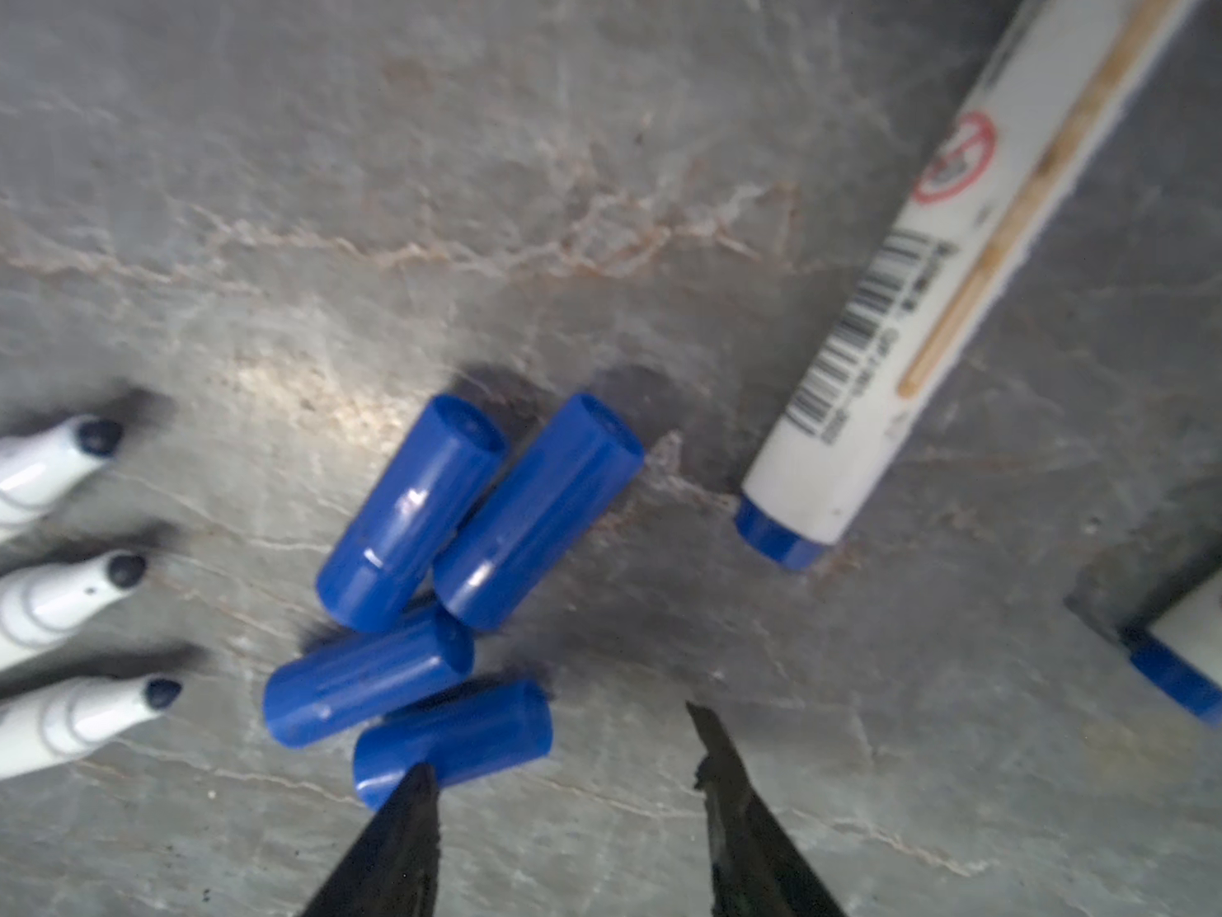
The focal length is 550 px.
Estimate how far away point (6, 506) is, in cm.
8.1
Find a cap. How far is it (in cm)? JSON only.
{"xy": [450, 455], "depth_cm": 7.4}
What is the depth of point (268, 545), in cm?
9.4
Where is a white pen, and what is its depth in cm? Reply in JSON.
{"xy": [16, 616], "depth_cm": 8.8}
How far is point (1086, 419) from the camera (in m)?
0.08
